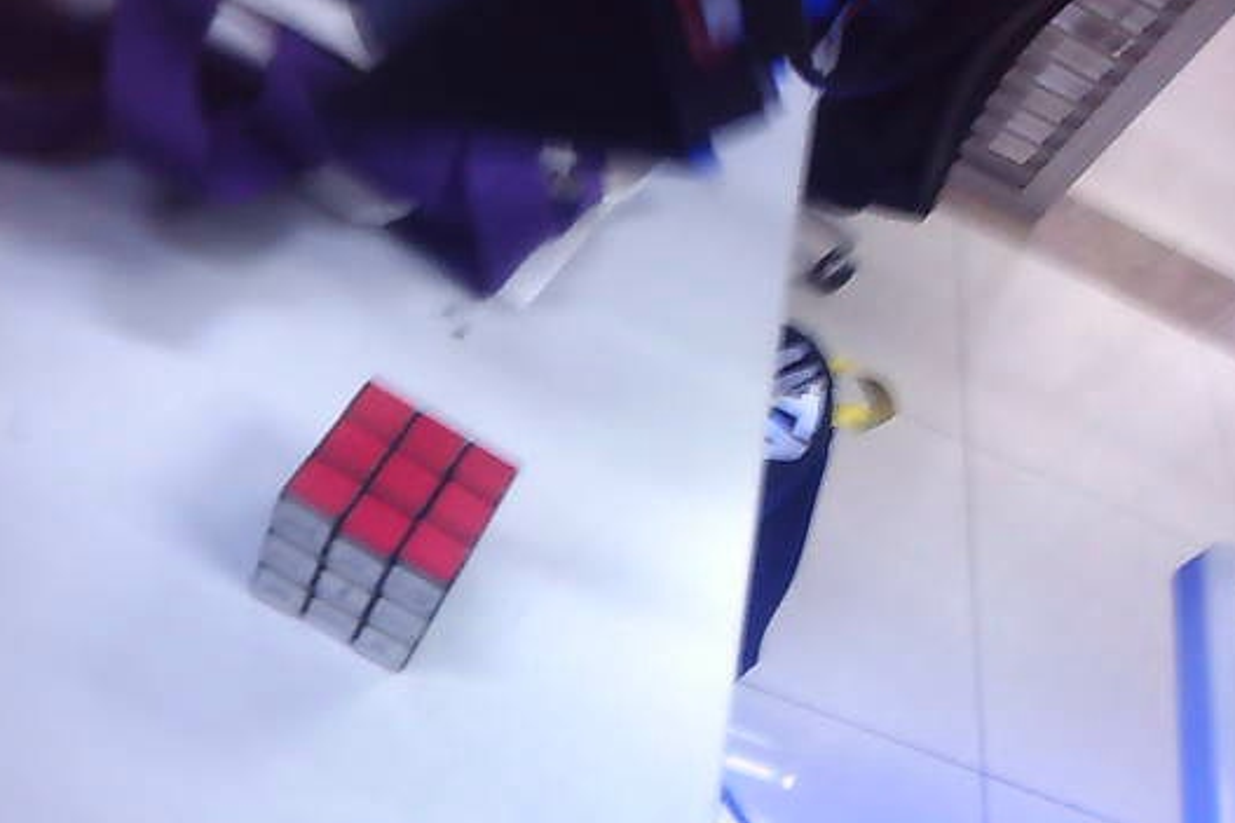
Where in the image can you see the cube?
x=385, y=524
